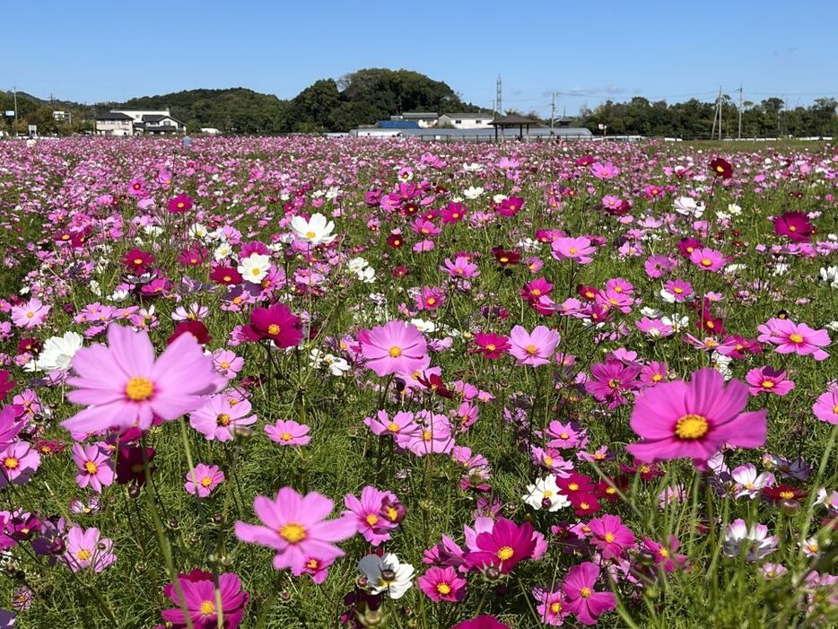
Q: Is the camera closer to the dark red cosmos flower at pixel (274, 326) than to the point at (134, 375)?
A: no
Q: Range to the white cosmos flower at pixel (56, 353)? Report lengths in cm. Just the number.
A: 91.7
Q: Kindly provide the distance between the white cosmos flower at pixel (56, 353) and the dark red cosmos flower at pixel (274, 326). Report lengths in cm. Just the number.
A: 25.3
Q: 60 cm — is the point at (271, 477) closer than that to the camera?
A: no
